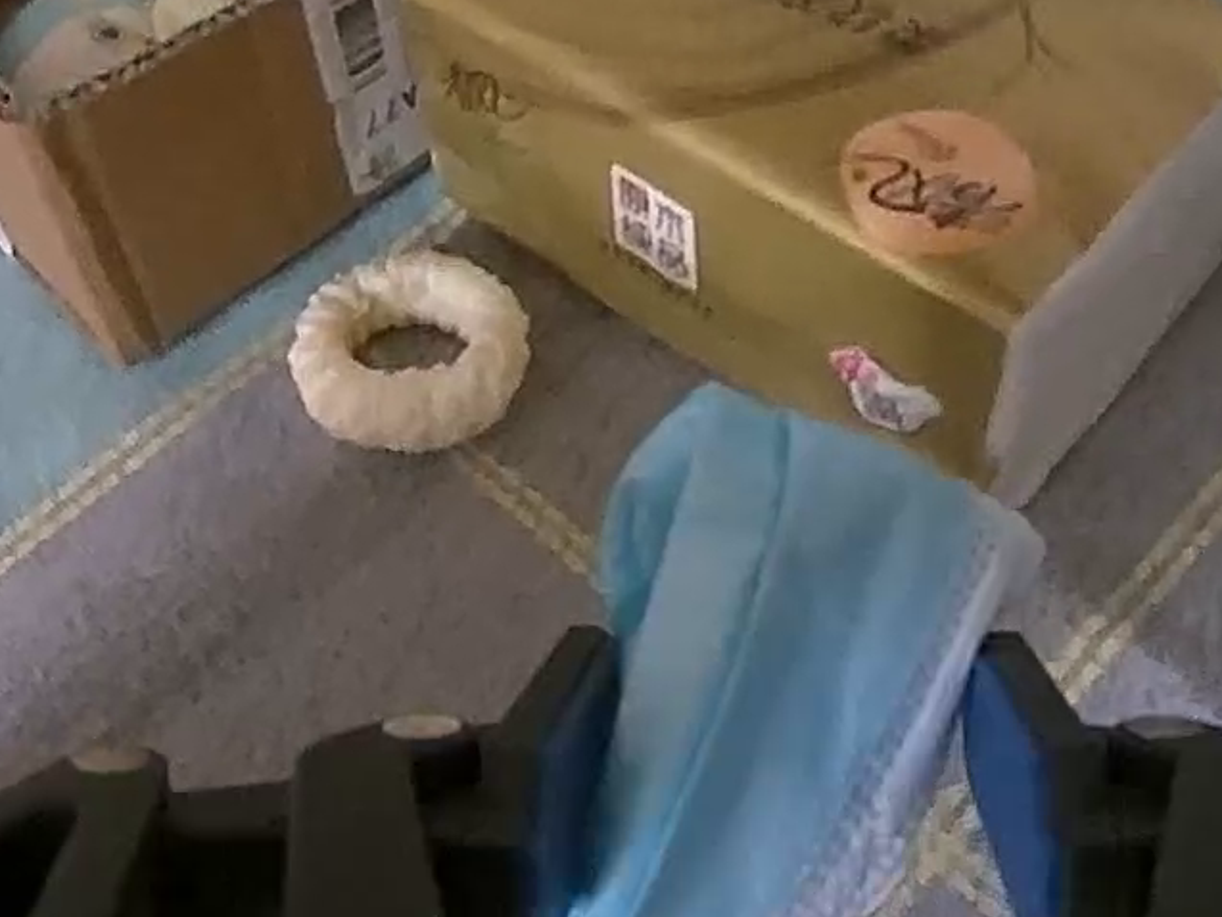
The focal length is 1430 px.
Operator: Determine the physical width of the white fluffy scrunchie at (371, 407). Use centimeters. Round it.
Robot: 4
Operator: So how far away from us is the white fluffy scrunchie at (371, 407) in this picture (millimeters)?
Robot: 242
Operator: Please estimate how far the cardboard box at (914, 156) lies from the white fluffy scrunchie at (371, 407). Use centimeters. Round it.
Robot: 10
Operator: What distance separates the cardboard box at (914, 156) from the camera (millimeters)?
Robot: 215
